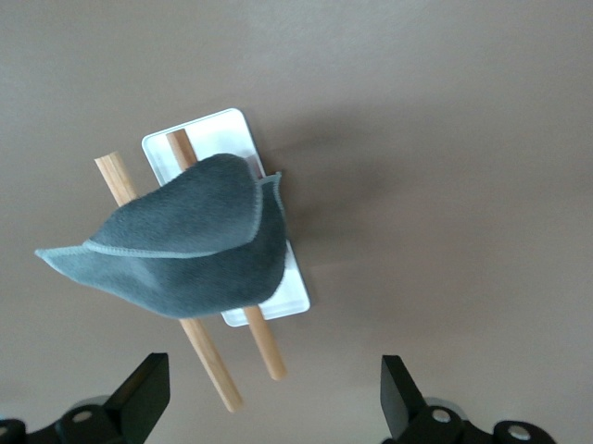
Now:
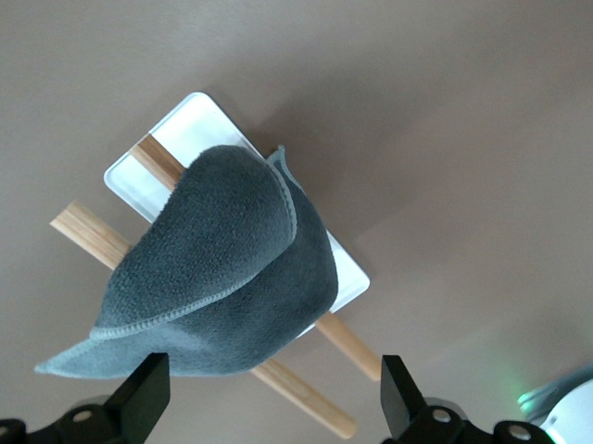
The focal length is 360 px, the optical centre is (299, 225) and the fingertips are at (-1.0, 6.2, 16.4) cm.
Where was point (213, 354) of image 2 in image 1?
[159, 295]
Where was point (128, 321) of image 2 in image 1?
[113, 244]
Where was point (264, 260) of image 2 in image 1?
[223, 245]
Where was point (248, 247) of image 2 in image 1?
[215, 231]
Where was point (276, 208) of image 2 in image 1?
[246, 213]
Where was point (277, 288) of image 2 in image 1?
[225, 270]
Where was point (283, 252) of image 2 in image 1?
[240, 246]
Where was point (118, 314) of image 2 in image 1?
[109, 236]
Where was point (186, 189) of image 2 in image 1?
[191, 175]
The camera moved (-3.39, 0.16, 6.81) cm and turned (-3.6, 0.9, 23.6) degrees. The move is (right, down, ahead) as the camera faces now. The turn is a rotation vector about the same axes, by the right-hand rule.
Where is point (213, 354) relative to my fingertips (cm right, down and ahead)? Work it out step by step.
Same point in image 1: (159, 295)
Lens distortion: small
Corrected for the turn = (159, 295) rotated by (3.6, -0.9, -23.6) degrees = (190, 323)
Disparity in y = 323 - 354 = -31 px
Pixels from centre = 323 - 225 = 98 px
Depth = (focal length * move down - pixels from centre * move ahead) / disparity = (360 * 0.16 - 98 * 6.81) / (-31) = (57.6 - 667.38) / (-31) = -609.78 / (-31) = 19.7 cm
Right of the camera = (x - centre x) * depth / focal length = (213 - 299) * 19.7 / 360 = -4.7 cm
Down from the camera = (y - centre y) * depth / focal length = (354 - 225) * 19.7 / 360 = 7.1 cm
Offset = (right, down, depth) - fingertips = (-4.7, 7.1, 19.7) - (-1.0, 6.2, 16.4) = (-3.7, 0.9, 3.3) cm
Between the fingers? no
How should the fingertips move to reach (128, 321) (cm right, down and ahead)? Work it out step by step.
Same point in image 1: (113, 244)
Lens distortion: small
Corrected for the turn = (113, 244) rotated by (3.6, -0.9, -23.6) degrees = (126, 296)
Disparity in y = 296 - 321 = -25 px
Pixels from centre = 296 - 225 = 71 px
Depth = (focal length * move down - pixels from centre * move ahead) / disparity = (360 * 0.16 - 71 * 6.81) / (-25) = (57.6 - 483.51) / (-25) = -425.91 / (-25) = 17.0 cm
Right of the camera = (x - centre x) * depth / focal length = (128 - 299) * 17.0 / 360 = -8.1 cm
Down from the camera = (y - centre y) * depth / focal length = (321 - 225) * 17.0 / 360 = 4.5 cm
Offset = (right, down, depth) - fingertips = (-8.1, 4.5, 17.0) - (-1.0, 6.2, 16.4) = (-7.1, -1.7, 0.6) cm
Between the fingers? no
